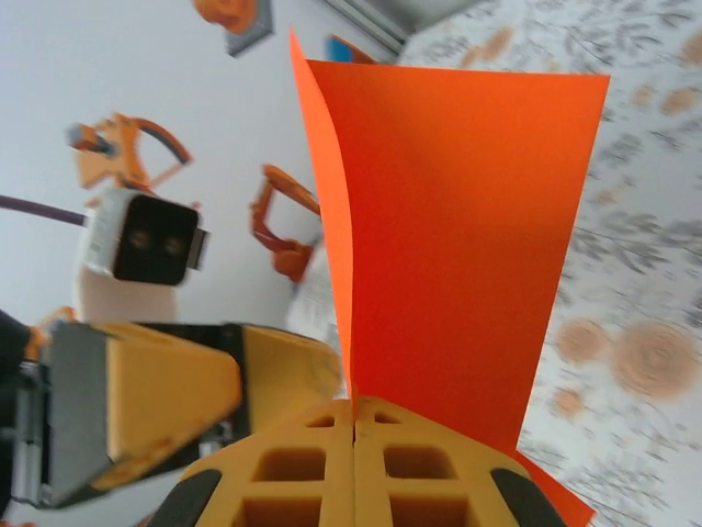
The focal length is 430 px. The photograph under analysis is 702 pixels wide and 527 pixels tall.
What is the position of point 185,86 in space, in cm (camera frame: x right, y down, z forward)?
(-23.5, -25.0, 60.8)

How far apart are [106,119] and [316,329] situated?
0.40 meters

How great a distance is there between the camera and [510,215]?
10.4 centimetres

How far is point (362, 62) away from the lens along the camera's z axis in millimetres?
713

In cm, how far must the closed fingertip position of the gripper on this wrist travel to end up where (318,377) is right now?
10.7

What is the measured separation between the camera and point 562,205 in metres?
0.10

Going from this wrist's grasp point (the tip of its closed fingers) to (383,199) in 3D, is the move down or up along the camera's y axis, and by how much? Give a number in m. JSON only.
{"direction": "up", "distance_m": 0.049}

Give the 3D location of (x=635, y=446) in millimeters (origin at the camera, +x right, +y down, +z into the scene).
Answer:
(147, 95, 221)

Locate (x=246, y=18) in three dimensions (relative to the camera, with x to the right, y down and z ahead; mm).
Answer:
(-154, -356, 624)

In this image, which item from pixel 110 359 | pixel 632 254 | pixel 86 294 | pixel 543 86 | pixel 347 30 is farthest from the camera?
pixel 347 30

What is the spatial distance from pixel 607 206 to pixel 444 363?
232mm

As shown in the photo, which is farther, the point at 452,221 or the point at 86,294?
the point at 86,294

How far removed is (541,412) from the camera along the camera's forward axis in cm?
27.0

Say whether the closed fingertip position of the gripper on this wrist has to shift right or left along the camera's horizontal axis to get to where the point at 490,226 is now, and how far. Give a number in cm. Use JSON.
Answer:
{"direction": "right", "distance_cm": 3.3}

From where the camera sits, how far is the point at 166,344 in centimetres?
14.2

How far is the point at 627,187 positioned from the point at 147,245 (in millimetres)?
286

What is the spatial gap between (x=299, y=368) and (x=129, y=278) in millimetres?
89

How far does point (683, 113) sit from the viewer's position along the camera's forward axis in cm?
26.3

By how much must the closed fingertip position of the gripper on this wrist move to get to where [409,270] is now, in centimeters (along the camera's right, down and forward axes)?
(1.3, -3.2, 1.2)

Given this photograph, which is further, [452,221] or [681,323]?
[681,323]

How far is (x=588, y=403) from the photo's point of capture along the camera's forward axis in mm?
249

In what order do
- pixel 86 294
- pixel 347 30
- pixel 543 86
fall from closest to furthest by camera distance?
pixel 543 86 < pixel 86 294 < pixel 347 30

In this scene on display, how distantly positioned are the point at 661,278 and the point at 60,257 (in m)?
0.66

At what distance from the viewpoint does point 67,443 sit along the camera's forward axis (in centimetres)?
13.6

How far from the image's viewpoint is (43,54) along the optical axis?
53.3cm

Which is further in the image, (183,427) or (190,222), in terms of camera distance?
(190,222)

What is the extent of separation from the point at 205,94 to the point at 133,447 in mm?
595
